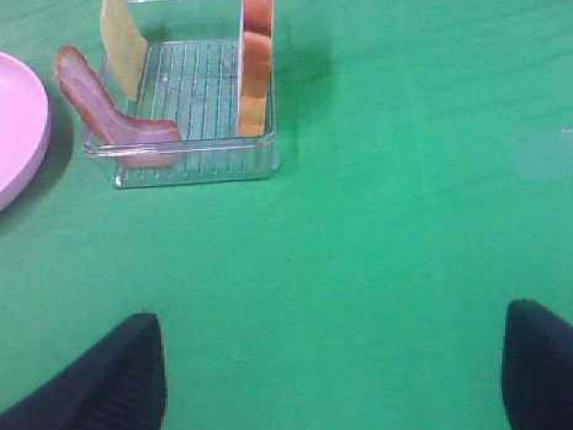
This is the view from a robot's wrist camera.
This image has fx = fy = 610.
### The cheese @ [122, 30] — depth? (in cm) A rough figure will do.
The camera is 52 cm from the cheese @ [122, 30].

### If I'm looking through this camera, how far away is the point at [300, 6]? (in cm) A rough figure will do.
Maybe 58 cm.

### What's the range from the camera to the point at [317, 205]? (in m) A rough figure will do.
It's 0.44 m away.

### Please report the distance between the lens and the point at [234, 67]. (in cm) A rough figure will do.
It's 54 cm away.

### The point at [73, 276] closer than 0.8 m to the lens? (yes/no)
yes

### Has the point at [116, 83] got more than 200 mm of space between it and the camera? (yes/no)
yes

